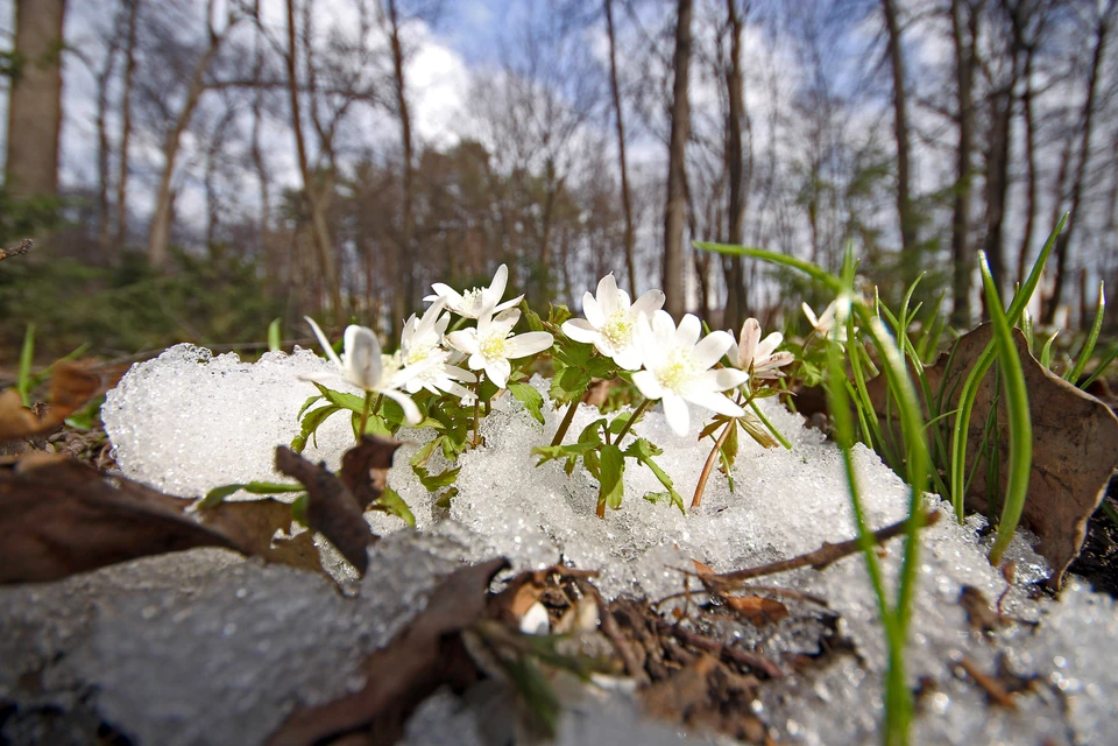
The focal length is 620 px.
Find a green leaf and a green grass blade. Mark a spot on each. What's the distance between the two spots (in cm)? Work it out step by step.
Green leaf: pixel (246, 487), depth ≈ 15.2 cm
Green grass blade: pixel (1013, 415), depth ≈ 15.0 cm
Gap across the image ≈ 18.6 cm
Depth gap = 15.2 − 15.0 = 0.2 cm
Total distance = √(gap across the image² + depth gap²) = √(18.6² + 0.2²) = 18.6 cm
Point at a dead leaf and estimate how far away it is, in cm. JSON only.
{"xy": [330, 507], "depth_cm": 14.7}
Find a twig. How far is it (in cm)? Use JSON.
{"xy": [812, 557], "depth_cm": 16.1}
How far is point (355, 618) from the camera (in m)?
0.139
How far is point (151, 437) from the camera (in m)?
0.194
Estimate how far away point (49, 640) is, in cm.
13.4
